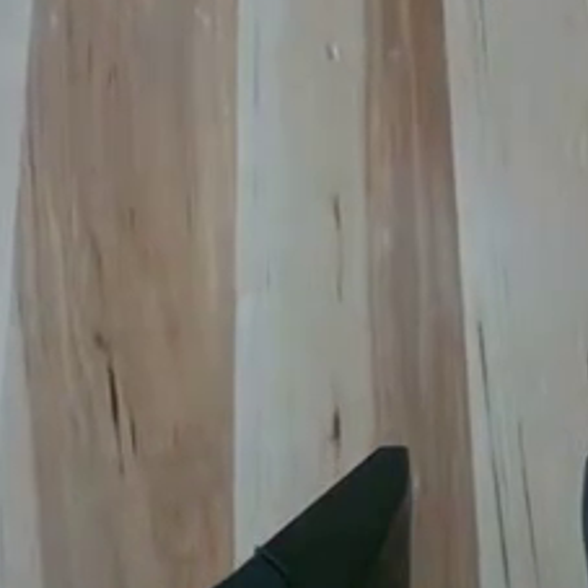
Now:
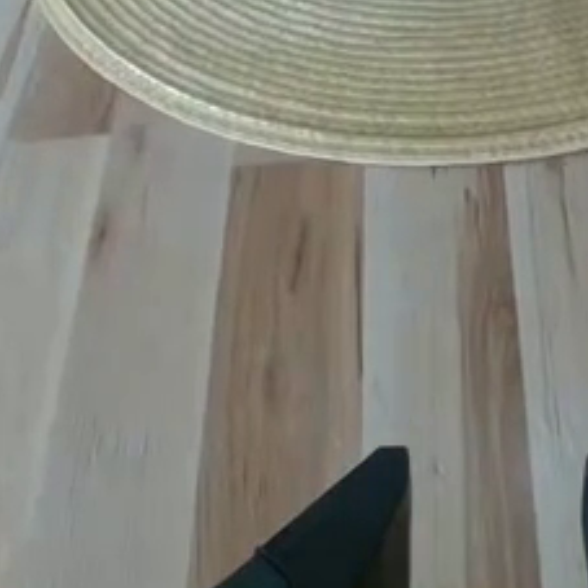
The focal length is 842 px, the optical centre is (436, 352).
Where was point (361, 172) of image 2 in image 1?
out of view
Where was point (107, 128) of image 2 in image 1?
out of view
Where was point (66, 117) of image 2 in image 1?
out of view
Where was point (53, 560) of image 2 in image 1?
out of view
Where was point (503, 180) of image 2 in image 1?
out of view
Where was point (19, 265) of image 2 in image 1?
out of view
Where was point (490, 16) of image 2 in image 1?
out of view
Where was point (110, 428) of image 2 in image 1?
out of view
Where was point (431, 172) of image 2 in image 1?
out of view
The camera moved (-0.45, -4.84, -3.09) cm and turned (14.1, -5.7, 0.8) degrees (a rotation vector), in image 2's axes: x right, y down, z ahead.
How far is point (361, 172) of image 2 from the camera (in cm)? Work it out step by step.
In image 1: out of view, so can't triangulate
Depth ≈ 26.9 cm
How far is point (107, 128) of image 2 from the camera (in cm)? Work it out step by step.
In image 1: out of view, so can't triangulate
Depth ≈ 28.9 cm
